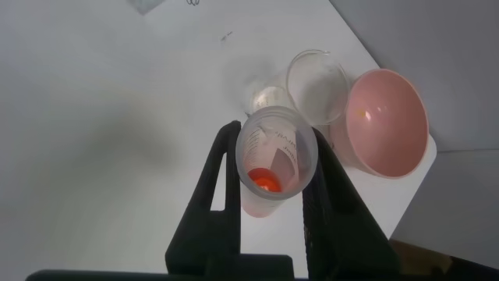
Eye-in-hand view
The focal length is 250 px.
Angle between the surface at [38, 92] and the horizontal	0°
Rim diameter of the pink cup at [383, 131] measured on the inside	143 mm
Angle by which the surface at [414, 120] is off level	70°
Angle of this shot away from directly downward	22°
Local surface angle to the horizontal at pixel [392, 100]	63°
